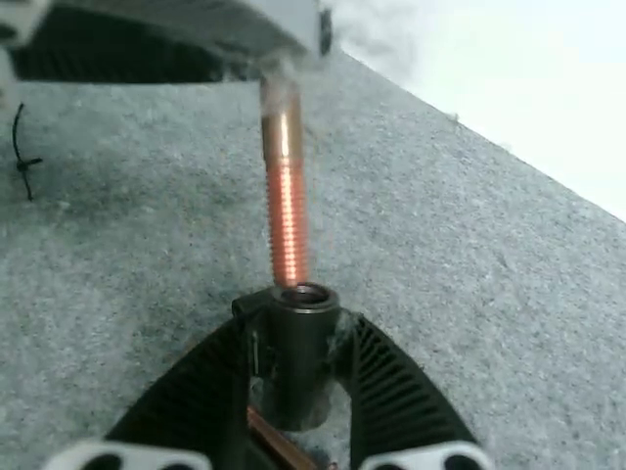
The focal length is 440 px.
Prompt: Quick sanity check: pixel x=65, y=131 more than 200 millimetres out from the camera?
Response: yes

Prompt: Which lies at a shorter distance from the camera: the black sleeve seen at x=295, y=365 or pixel x=469, y=416?
Response: the black sleeve seen at x=295, y=365

Prompt: Camera distance of pixel x=347, y=334, in millimeters?
Response: 116 millimetres

Prompt: How far is pixel x=307, y=333 from where the picture was taken, in millimeters?
Response: 111 millimetres

Prompt: Depth-wise, which is further back, pixel x=143, y=138 or pixel x=226, y=278?
Response: pixel x=143, y=138

